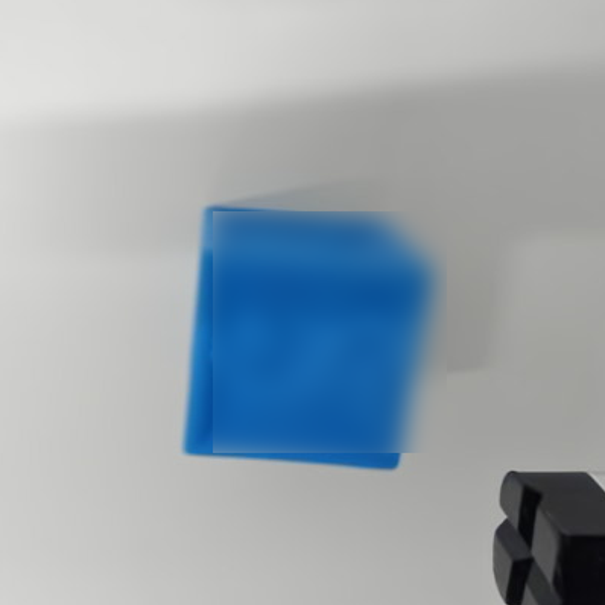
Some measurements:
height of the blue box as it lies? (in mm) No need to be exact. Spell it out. Fifty-three millimetres
